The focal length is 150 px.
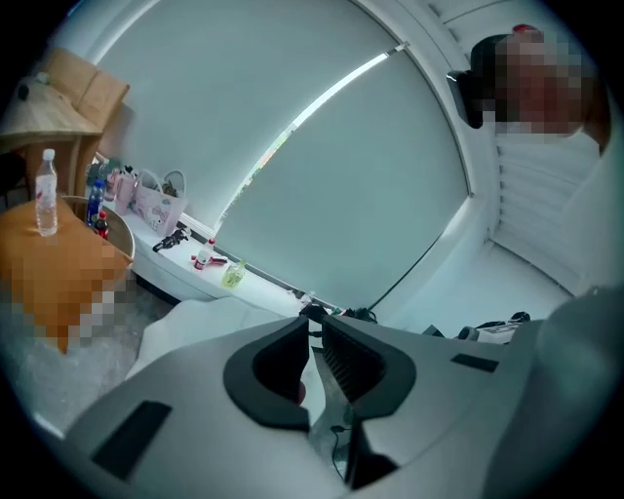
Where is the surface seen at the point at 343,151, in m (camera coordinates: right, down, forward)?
(0.167, -0.546, 0.738)

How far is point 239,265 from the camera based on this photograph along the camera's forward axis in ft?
2.468

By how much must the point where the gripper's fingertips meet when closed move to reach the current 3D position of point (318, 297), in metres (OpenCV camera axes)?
(0.028, 0.370, 1.096)

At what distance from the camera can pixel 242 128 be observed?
572 mm

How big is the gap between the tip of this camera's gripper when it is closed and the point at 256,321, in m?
0.711

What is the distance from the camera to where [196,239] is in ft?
2.527

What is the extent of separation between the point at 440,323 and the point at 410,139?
175.8 cm

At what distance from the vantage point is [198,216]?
72.9cm

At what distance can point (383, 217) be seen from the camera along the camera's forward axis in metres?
1.010

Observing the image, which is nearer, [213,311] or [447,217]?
[213,311]

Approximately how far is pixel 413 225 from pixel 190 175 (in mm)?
1622

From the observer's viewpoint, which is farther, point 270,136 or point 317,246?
point 317,246

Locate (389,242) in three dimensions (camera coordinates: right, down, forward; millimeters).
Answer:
(621, -47, 1135)

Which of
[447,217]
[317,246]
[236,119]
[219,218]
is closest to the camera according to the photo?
[236,119]

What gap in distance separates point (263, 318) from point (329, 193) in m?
0.787

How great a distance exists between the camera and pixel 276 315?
2.662 feet

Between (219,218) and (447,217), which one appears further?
(447,217)

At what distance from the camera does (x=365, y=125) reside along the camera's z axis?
687 mm

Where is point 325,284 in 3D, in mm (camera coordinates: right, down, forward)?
(89, 290, 1153)

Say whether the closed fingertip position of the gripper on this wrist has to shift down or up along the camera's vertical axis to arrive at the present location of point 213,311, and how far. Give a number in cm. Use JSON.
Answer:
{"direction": "down", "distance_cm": 24.6}

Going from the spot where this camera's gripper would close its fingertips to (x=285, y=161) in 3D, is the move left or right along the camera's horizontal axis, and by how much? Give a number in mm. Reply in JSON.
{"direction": "left", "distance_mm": 157}

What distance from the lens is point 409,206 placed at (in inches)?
40.50

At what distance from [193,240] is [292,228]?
24.38 inches

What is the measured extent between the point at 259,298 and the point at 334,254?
0.584 m

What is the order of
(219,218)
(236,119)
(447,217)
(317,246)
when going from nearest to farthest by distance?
(236,119) → (219,218) → (317,246) → (447,217)

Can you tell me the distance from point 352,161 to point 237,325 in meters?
1.070

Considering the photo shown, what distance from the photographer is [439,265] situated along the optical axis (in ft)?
4.268
